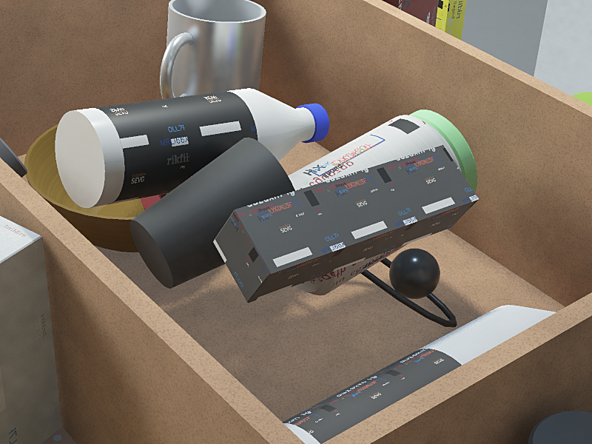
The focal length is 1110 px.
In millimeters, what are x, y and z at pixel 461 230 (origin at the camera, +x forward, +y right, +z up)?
(961, 143, -7)

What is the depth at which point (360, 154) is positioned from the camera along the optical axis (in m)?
0.802

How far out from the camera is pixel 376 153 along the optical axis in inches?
31.58

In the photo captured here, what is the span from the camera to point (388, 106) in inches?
38.75

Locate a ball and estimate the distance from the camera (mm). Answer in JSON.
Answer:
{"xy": [414, 273], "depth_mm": 851}

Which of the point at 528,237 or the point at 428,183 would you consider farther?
the point at 528,237

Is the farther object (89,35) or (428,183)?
(89,35)

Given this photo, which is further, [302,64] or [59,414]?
[302,64]

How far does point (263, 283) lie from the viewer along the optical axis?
666mm

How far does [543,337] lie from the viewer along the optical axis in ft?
1.962

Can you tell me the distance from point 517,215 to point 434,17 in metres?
0.340

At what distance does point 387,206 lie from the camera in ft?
2.365

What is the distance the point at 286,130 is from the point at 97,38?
0.294 meters

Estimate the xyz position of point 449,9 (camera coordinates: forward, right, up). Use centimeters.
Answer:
(121.9, 16.8, 23.3)

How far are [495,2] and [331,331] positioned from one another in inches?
111.03

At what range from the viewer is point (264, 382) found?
31.62 inches

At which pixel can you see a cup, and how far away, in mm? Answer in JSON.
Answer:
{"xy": [204, 211], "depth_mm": 721}

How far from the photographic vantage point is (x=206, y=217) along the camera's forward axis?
2.364 ft

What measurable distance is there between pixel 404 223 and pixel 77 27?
44.0cm
